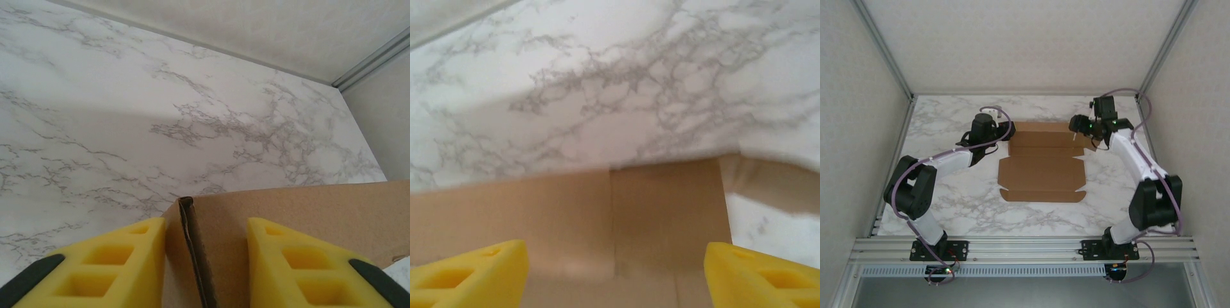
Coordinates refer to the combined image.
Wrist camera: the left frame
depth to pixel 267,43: 19.5 inches
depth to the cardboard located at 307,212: 4.8 inches
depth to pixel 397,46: 23.0 inches
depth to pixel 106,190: 9.1 inches
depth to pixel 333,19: 18.7 inches
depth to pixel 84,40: 11.6 inches
